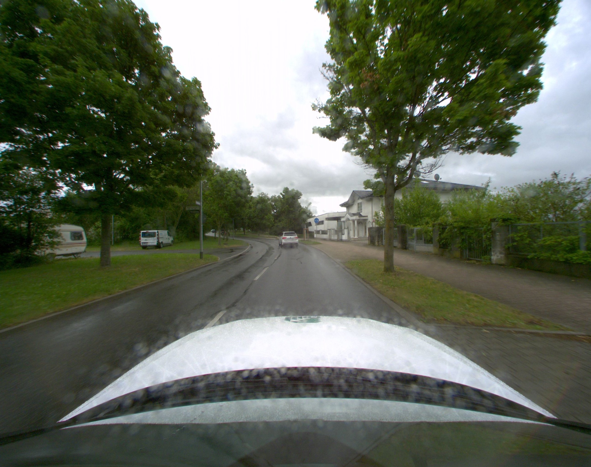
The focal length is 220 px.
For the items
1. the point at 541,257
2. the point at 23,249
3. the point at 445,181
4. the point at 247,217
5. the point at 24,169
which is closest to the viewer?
the point at 541,257

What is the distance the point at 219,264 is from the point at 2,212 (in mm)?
8864

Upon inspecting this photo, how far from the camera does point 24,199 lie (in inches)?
401

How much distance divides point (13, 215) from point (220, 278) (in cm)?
1060

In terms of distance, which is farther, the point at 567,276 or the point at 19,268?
the point at 19,268

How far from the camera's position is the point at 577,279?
18.2 feet

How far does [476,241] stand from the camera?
10.4m

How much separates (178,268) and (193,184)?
392 centimetres

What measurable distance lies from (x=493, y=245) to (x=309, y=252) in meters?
10.6

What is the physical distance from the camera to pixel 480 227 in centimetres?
902

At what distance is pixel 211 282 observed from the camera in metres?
7.06

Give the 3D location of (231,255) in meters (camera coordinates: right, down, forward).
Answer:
(-5.03, 1.65, 16.20)

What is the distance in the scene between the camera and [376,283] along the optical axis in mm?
6124

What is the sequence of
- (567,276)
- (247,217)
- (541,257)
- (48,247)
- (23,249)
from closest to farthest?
(567,276)
(541,257)
(23,249)
(48,247)
(247,217)

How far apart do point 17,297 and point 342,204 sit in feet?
127

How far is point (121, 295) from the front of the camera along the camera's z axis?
5.76m

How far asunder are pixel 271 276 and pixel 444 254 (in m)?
8.55

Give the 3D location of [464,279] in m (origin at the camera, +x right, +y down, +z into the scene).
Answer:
(4.48, 1.28, 6.02)

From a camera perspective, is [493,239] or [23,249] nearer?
[493,239]

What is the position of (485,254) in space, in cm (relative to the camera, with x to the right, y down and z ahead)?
(717, 85, 853)

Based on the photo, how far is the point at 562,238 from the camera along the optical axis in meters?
6.30

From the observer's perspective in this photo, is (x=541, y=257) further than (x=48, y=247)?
No

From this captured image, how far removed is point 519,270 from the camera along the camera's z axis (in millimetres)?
6845
